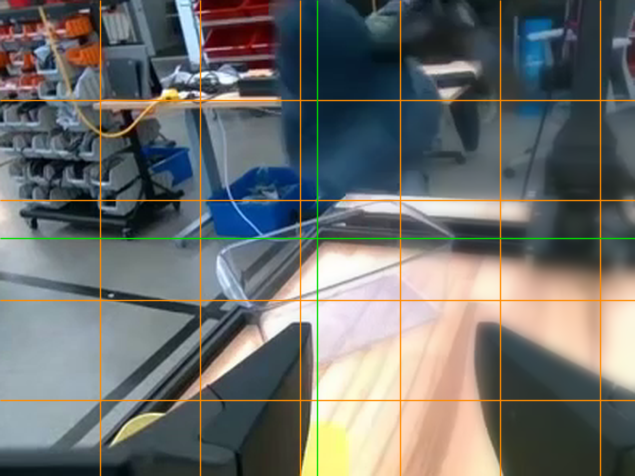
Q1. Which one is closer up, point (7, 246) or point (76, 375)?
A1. Point (76, 375)

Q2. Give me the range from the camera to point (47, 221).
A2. Approximately 3.72 meters

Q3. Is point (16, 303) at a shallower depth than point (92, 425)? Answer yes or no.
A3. No

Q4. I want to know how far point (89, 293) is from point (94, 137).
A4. Approximately 0.96 meters

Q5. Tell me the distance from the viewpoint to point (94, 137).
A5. Approximately 3.10 meters

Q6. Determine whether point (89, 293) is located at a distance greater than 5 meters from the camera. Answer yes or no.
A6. No

